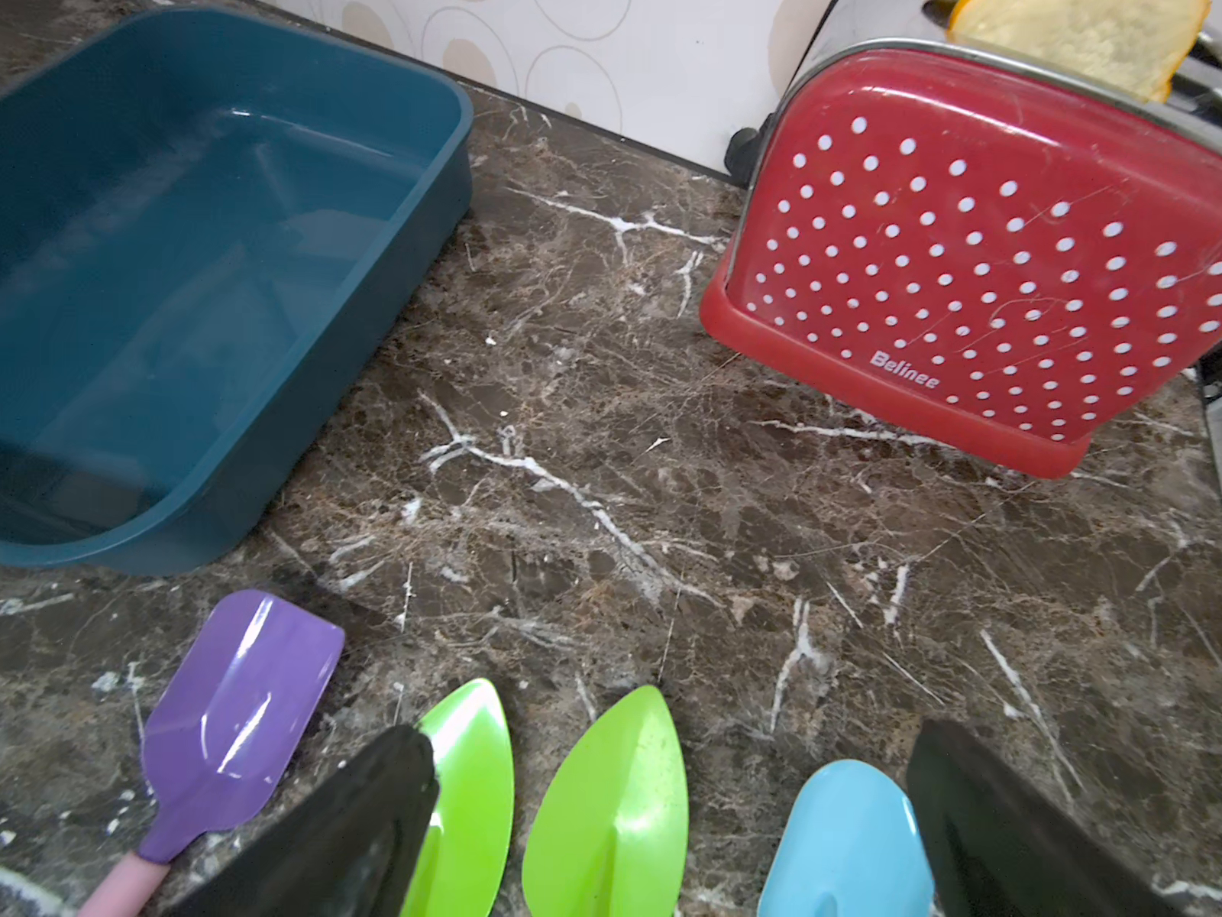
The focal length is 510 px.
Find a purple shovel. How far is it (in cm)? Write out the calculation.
Location: (229, 717)
Opposite edges: (143, 739), (266, 801)
Size in the image = sqrt((266 - 143)^2 + (801 - 739)^2) = 138 px
Real size: about 6.0 cm
Distance from the camera = focal length * real size / size in the image = 510 * 6.0 / 138 = 22.2 cm
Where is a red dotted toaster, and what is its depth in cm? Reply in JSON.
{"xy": [1003, 243], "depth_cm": 24.9}
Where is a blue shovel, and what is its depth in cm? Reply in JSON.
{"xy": [851, 867], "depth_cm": 23.6}
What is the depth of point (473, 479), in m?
0.31
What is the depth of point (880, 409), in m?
0.35
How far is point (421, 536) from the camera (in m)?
0.29
